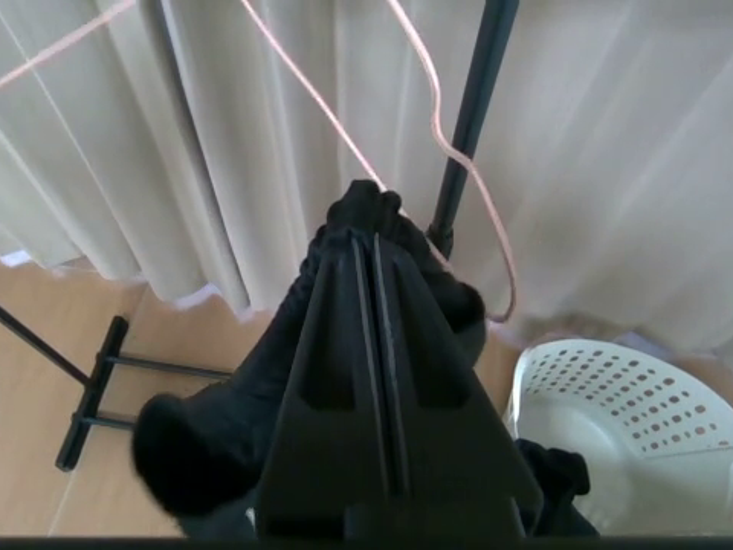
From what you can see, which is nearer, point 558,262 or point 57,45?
point 57,45

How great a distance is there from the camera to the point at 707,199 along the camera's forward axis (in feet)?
2.652

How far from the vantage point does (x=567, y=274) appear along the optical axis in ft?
3.406

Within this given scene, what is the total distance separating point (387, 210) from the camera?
131mm

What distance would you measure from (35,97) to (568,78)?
2.855 feet

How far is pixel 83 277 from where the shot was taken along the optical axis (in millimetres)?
1411

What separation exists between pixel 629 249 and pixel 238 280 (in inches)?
32.59

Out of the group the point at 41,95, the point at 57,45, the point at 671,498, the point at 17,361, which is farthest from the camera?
the point at 17,361

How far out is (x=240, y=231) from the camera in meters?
1.009

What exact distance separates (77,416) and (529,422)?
1103 millimetres

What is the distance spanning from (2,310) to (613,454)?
133.2 centimetres

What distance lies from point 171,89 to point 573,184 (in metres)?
0.640

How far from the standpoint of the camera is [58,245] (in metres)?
1.338

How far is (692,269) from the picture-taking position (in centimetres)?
97.5

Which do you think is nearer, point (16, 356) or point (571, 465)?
point (571, 465)

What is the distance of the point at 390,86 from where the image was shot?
695mm

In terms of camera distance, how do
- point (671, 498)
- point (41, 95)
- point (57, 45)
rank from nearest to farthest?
point (57, 45)
point (41, 95)
point (671, 498)

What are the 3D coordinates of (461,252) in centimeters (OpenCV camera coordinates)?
(19.7, -4.7, 105.3)

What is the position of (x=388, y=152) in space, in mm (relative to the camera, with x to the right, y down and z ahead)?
(34, -193, 783)

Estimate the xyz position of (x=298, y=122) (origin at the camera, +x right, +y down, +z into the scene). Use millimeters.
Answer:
(-101, -226, 731)

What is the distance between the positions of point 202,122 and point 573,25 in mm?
525

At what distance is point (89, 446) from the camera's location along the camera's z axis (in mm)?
1156

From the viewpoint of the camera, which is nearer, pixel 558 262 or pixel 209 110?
pixel 209 110
